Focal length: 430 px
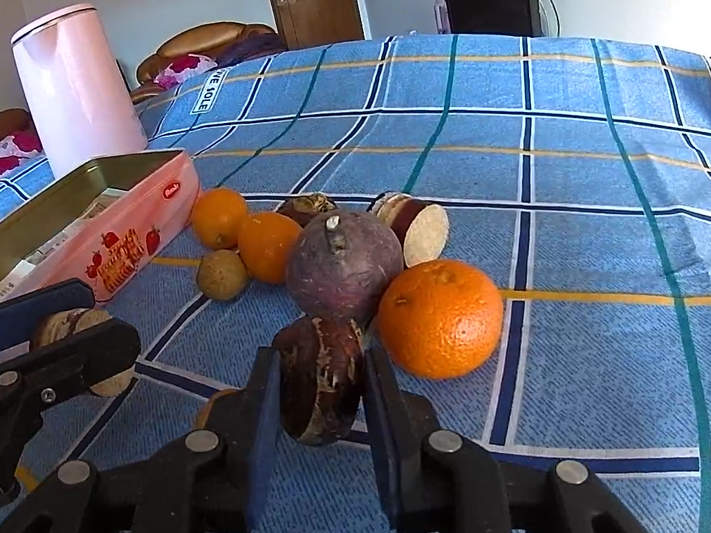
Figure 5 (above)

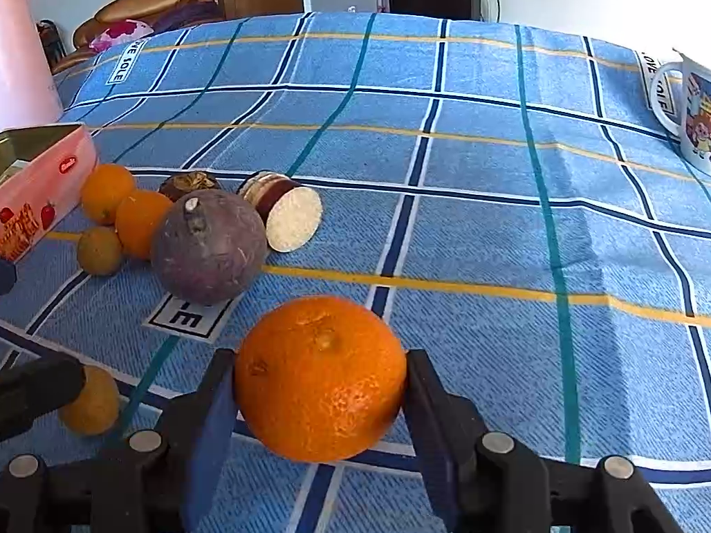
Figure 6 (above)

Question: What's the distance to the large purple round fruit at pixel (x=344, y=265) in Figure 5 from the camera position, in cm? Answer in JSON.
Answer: {"answer_cm": 16}

